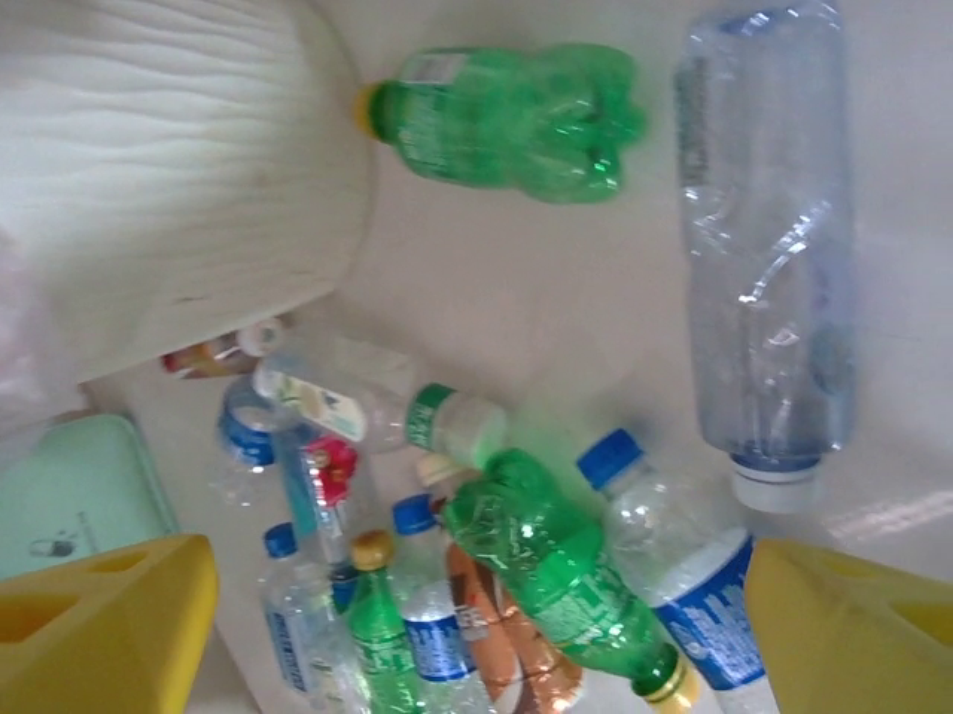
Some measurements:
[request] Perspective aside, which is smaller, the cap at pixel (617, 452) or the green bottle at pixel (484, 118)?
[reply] the cap
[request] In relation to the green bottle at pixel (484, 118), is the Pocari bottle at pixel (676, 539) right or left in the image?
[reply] right
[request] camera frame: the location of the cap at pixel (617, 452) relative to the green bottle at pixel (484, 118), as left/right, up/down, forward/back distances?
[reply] 0.063 m right, 0.142 m down, 0.039 m forward
